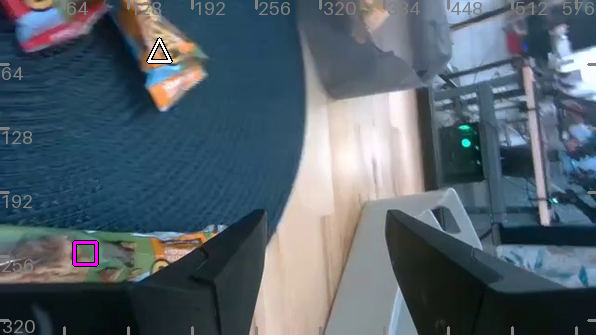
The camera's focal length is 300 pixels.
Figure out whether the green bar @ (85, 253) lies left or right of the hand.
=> left
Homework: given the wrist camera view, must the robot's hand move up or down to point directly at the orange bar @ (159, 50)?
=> up
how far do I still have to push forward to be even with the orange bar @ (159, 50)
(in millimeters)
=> 55mm
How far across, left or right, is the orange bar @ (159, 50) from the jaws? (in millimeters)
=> left 75mm
